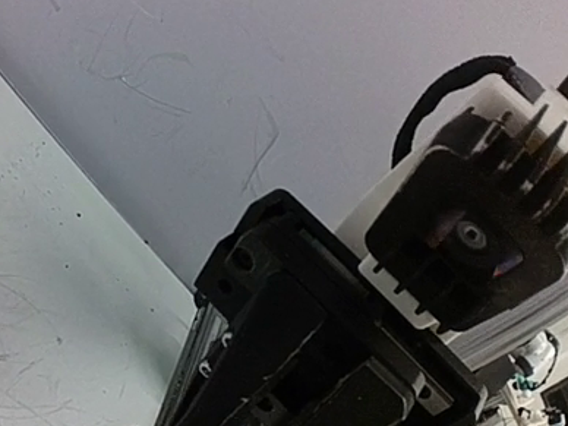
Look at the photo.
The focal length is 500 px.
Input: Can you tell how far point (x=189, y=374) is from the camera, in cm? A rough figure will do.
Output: 54 centimetres.
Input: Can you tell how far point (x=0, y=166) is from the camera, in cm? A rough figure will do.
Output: 46 centimetres.
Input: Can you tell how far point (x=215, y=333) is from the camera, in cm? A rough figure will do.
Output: 60 centimetres.
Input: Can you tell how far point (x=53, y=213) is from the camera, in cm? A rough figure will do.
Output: 50 centimetres.
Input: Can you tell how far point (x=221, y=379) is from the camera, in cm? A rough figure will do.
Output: 12 centimetres.
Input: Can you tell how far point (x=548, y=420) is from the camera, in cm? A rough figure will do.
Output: 236 centimetres.
